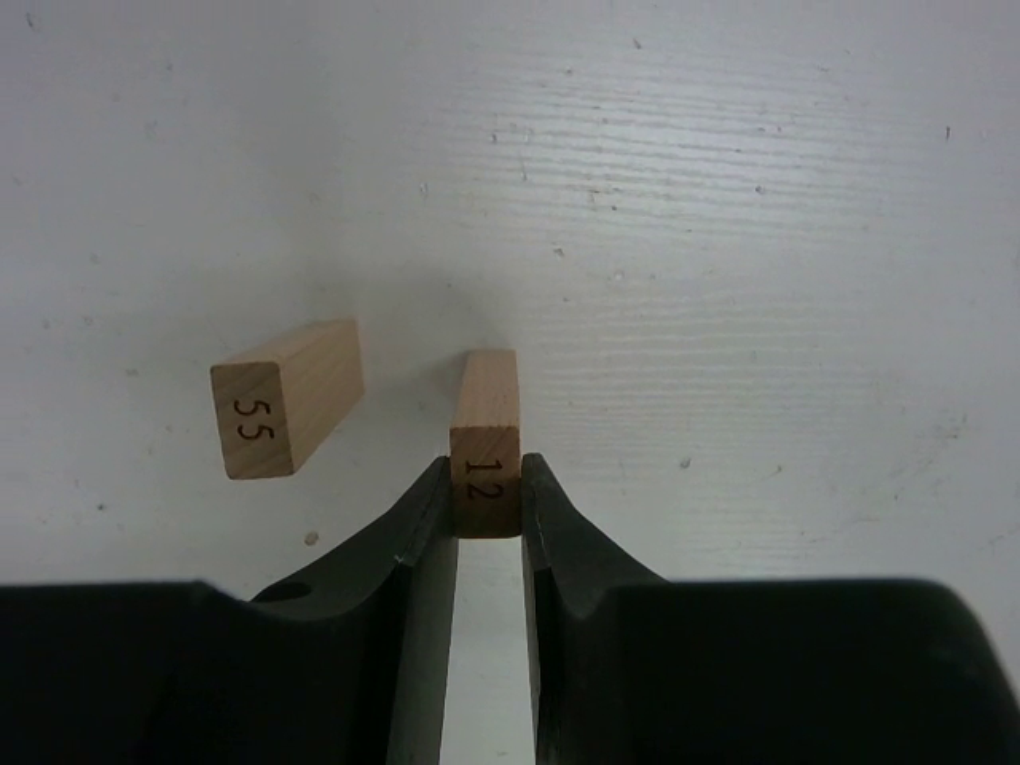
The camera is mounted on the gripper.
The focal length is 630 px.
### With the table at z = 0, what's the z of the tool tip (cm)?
5.8

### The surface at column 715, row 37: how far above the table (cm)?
0.0

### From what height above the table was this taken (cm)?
19.9

